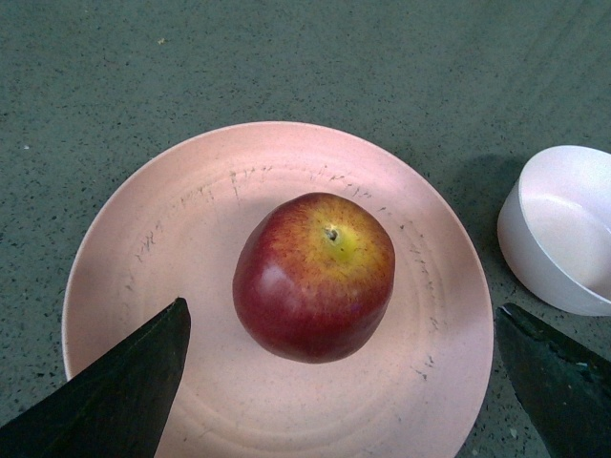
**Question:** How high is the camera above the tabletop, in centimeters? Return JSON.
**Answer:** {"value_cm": 21.5}

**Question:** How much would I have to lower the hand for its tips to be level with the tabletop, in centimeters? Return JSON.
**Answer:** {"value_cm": 11.8}

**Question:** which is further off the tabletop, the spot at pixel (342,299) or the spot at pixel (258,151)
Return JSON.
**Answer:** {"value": "spot at pixel (342,299)"}

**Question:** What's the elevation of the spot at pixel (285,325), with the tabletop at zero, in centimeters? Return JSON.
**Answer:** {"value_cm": 5.9}

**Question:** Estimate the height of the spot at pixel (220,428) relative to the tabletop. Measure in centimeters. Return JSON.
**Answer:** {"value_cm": 0.0}

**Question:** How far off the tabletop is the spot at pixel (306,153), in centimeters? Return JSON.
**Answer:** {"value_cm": 1.6}

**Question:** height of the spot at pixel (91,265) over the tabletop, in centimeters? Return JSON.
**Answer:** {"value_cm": 2.1}

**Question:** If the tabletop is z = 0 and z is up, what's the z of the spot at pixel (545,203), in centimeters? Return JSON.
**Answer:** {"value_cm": 0.0}

